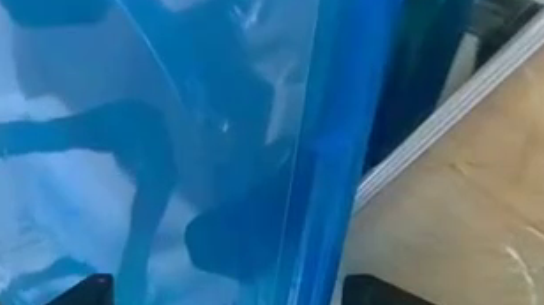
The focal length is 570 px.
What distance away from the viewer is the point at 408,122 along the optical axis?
0.09m

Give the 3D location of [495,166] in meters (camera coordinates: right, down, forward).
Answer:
(0.031, 0.002, 0.085)

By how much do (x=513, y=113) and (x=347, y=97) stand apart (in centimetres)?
2.2

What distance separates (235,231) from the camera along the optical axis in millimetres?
104

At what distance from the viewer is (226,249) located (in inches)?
4.20

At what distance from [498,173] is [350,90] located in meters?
0.02

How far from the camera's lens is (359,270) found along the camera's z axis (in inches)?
4.12

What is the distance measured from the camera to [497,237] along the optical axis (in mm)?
87

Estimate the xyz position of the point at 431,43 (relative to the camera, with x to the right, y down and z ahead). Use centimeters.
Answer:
(2.2, -1.5, 8.8)

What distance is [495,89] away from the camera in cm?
8.3

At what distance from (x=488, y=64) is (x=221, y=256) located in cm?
5.6

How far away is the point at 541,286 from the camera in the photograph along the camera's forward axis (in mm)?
85

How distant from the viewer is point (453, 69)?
87 mm

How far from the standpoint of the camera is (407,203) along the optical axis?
0.09m

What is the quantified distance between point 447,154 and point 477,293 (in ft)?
0.07

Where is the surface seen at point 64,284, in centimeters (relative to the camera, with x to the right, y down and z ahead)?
(-5.8, 3.7, 15.2)
